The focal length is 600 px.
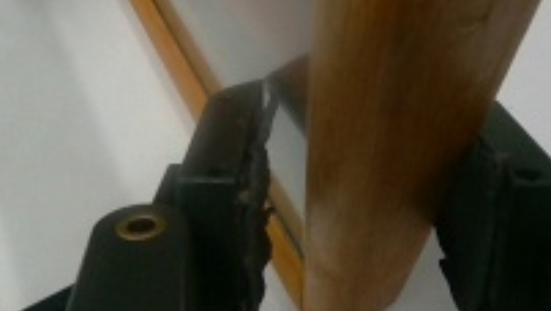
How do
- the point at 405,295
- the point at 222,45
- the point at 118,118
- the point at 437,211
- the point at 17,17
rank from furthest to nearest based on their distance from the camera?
the point at 17,17 → the point at 118,118 → the point at 405,295 → the point at 222,45 → the point at 437,211

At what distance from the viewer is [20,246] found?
0.155m

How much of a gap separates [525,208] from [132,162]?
120 millimetres

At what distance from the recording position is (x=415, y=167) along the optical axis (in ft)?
0.255

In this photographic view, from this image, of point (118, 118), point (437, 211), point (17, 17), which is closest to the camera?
point (437, 211)

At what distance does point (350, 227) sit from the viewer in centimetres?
8.3

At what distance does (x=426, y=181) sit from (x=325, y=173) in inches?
0.62

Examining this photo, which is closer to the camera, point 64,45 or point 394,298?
point 394,298

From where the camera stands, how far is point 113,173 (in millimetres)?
167

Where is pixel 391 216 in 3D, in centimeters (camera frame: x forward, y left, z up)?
(8.5, -1.7, -0.9)

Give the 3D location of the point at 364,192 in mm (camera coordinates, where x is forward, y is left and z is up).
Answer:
(77, -11, -5)

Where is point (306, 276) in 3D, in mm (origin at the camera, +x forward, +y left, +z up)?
(103, -5, -20)

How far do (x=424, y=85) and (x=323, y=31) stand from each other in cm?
1.3

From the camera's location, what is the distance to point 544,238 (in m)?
0.074

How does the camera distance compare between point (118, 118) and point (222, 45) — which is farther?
point (118, 118)

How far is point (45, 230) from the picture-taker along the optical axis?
0.518 ft

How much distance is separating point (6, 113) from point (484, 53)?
0.153 metres

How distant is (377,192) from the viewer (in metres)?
0.078

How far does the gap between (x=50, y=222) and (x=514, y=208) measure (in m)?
0.124

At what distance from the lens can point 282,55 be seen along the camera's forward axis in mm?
87

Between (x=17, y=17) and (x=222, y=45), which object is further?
(x=17, y=17)

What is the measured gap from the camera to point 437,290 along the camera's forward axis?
0.494ft

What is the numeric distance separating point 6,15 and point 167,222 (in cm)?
15.9
